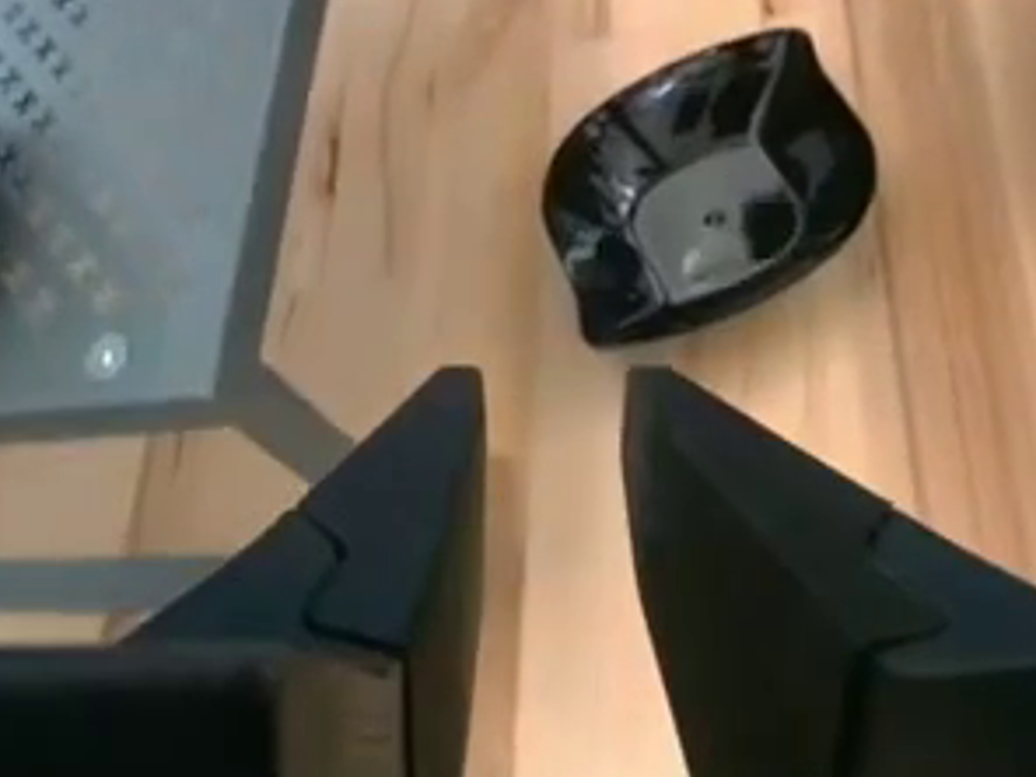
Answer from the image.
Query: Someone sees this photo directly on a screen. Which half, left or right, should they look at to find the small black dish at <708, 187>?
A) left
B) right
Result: B
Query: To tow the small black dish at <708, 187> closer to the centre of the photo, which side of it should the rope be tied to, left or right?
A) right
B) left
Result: B
